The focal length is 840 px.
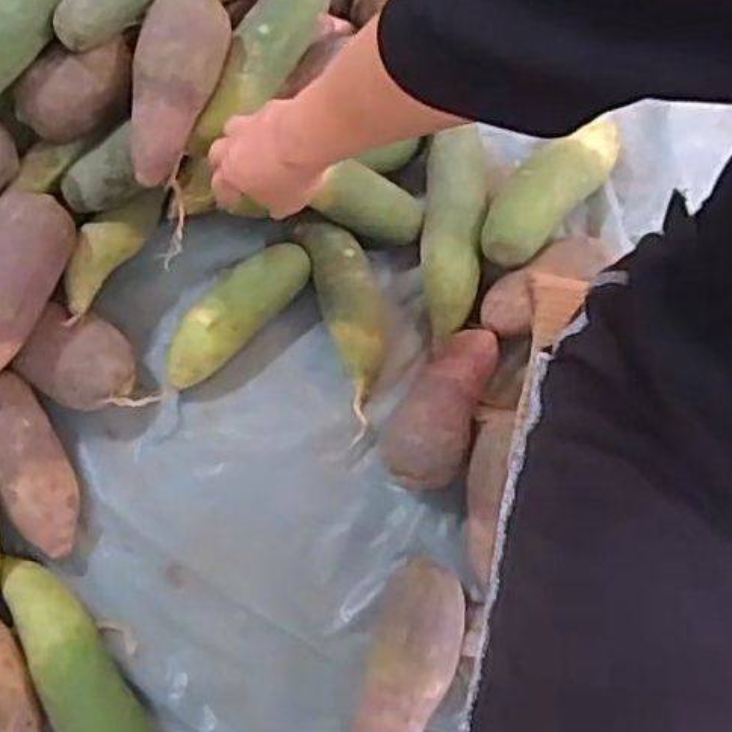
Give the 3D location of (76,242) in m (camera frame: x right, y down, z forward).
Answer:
(-0.238, -0.101, 0.656)

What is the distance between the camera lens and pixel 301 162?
1.688 ft

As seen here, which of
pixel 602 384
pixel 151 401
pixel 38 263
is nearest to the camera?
pixel 602 384

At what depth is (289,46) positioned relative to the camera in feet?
2.16

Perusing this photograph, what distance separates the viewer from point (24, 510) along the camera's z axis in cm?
62.6

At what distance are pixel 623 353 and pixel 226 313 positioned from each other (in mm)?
364

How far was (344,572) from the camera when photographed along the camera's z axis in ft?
2.28

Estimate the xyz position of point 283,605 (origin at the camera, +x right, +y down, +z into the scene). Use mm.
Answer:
(-69, 192, 682)

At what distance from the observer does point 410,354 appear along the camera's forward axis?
0.76 meters

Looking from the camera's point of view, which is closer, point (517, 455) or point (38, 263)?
point (517, 455)

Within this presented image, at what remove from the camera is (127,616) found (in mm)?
659

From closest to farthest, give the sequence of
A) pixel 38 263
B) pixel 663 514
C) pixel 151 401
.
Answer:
pixel 663 514
pixel 38 263
pixel 151 401

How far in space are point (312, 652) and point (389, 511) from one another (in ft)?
0.42

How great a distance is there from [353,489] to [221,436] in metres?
0.12

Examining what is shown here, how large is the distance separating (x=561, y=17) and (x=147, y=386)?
0.53 meters

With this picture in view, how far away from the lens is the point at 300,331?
0.75 metres

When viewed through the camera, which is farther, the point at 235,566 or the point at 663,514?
the point at 235,566

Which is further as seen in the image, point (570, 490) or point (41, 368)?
point (41, 368)

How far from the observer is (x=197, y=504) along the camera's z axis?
2.277ft

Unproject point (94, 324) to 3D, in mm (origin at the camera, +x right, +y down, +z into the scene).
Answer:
(-224, -34, 664)

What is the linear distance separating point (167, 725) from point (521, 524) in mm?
396

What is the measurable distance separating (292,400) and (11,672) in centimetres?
30.6

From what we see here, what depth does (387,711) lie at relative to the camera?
2.054ft
